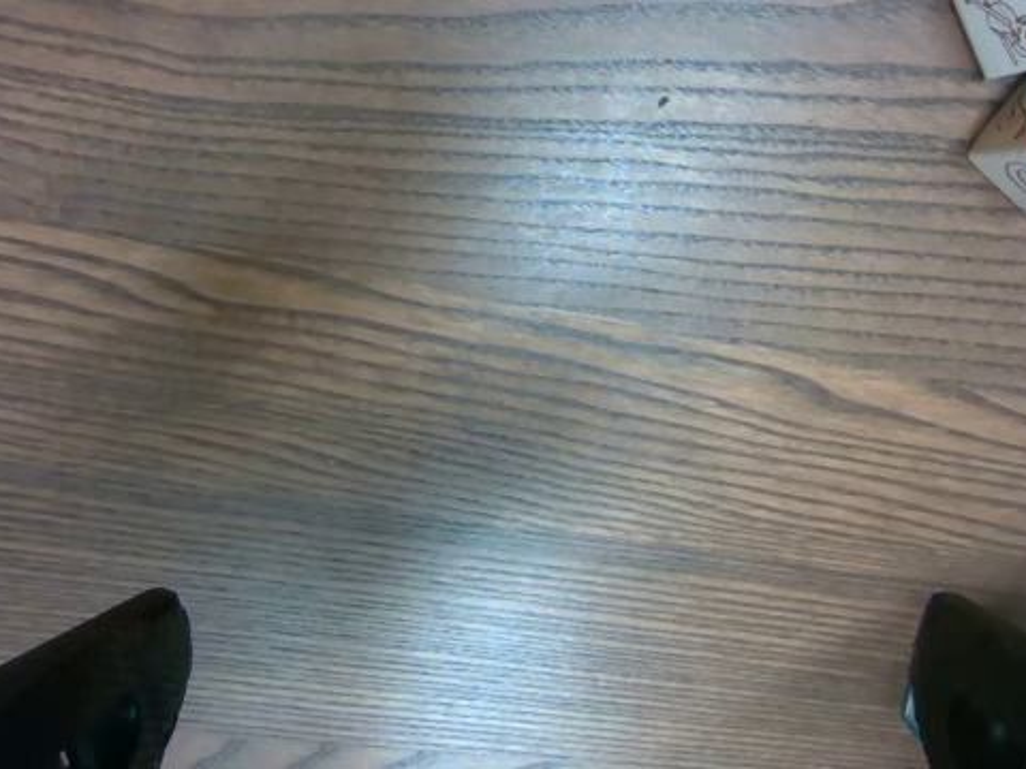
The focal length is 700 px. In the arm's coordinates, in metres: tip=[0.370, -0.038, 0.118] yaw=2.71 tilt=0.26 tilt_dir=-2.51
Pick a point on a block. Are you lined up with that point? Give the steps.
Block: pixel (1024, 33)
Where the gripper would land: (486, 403)
Gap right in the image ≈ 0.147 m
Gap up in the image ≈ 0.107 m
Image right, in the arm's axes = (cos(yaw), sin(yaw)) = (cos(2.71), sin(2.71)) = (-0.908, 0.418)
Image up, in the arm's axes = (-sin(yaw), cos(yaw)) = (-0.418, -0.908)
Move = gap right · image right + gap up · image up = 0.147 · (-0.908, 0.418) + 0.107 · (-0.418, -0.908) = (-0.178, -0.036) m
Goal = tip + move = (0.370, -0.038) + (-0.178, -0.036) = (0.192, -0.074) m
Length of the move = √((-0.178)² + (-0.036)²) = 0.182 m
Lined up (within 0.02 m)? 0.182 ≥ 0.02, so no
